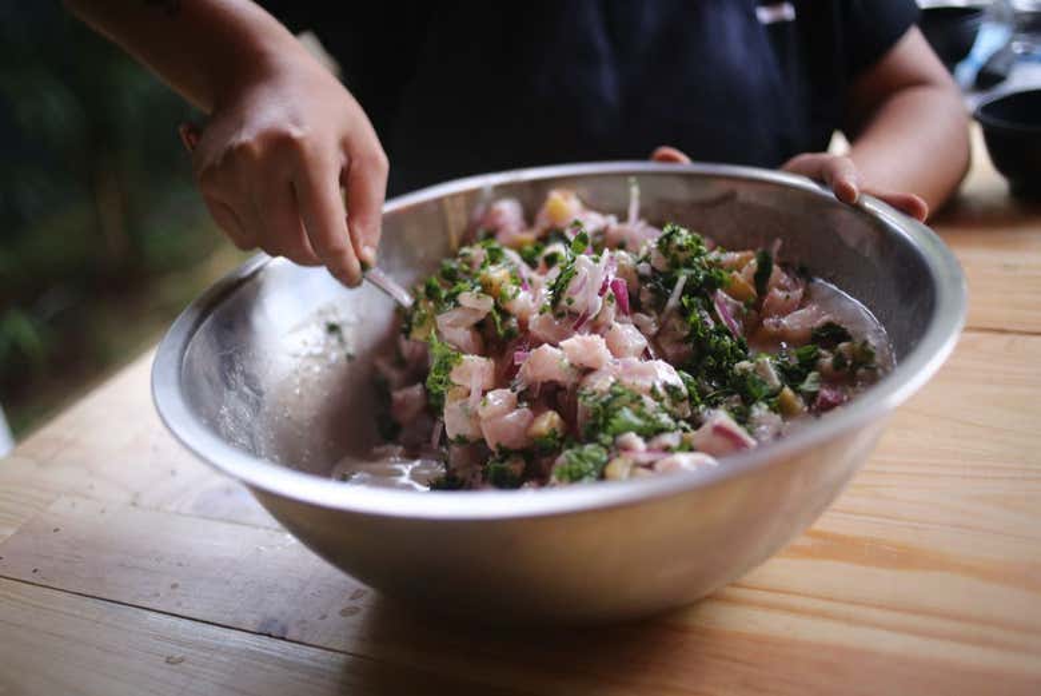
Camera-to-ceviche mixture range? Use centimetres. Roughly is fine. Write numbers in words.
Answer: Fifty-eight centimetres
I need to know: is the bowl rim at pixel column 559, row 496 over 100 centimetres from the camera? Write 1 for yes and 0 for no.
Answer: 0
Please determine how far apart the bowl rim at pixel column 559, row 496 and the ceviche mixture at pixel column 610, row 350 are. Use centimetres. Roughly is fine. Write numbers in words.
Answer: Fifteen centimetres
